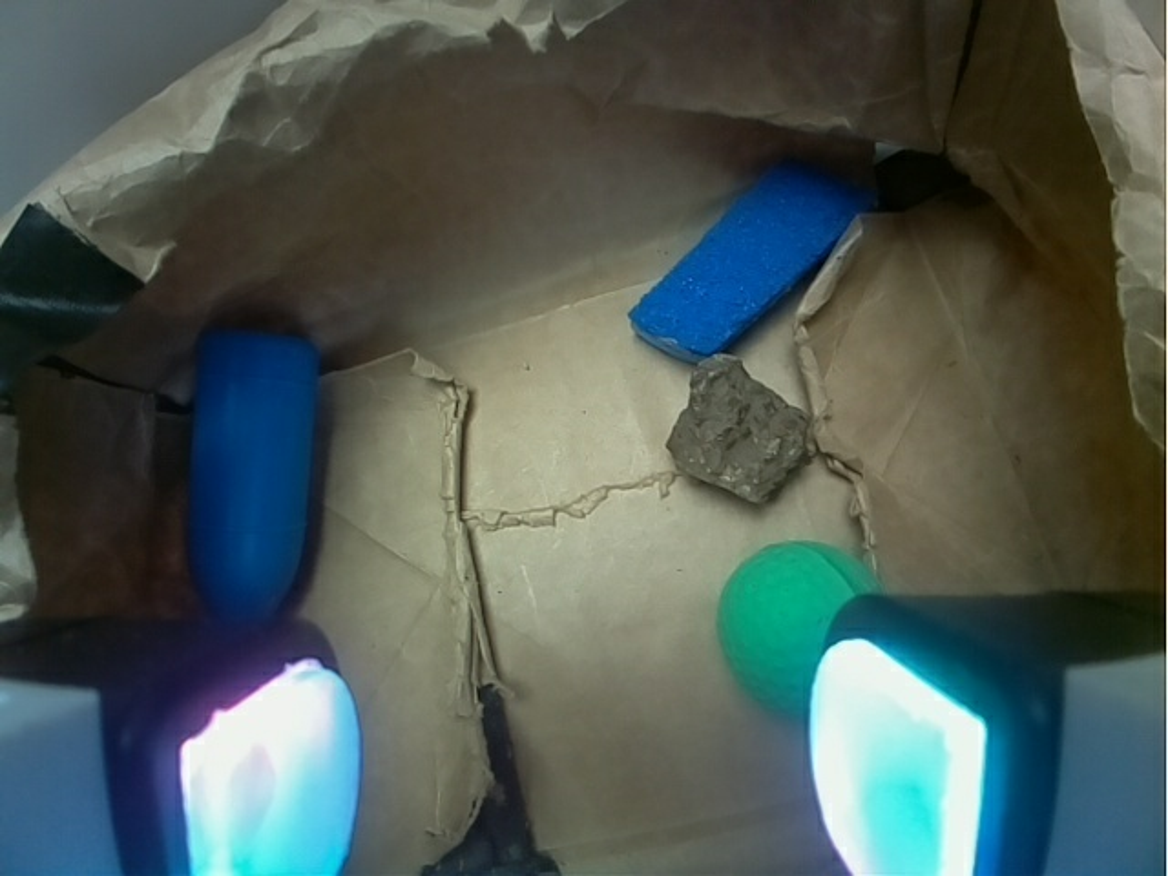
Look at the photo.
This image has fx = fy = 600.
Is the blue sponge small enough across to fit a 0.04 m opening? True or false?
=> true
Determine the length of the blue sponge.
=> Best guess, 0.069 m.
